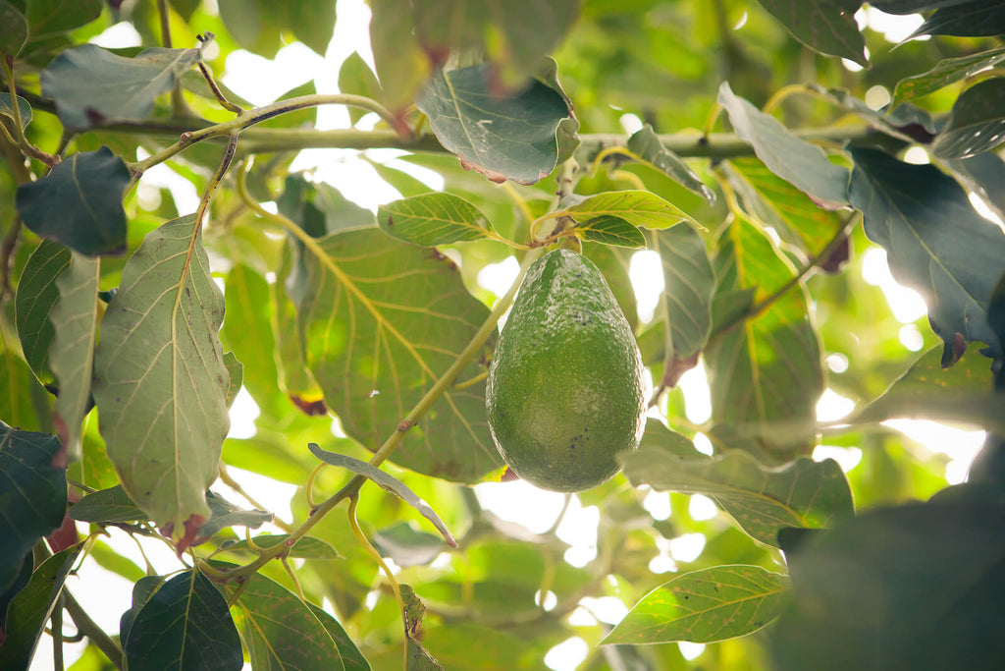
depth of the green leaf at x=165, y=376 - 15.5 inches
depth of the green avocado fruit - 15.5 inches
depth of the spot at x=578, y=335 - 15.9 inches
depth of the spot at x=491, y=133 - 17.0 inches
depth of the spot at x=994, y=565 - 10.5 inches
depth of the spot at x=544, y=122 - 17.1 inches
the spot at x=491, y=133 → the green avocado fruit at x=566, y=378 length - 5.1 inches
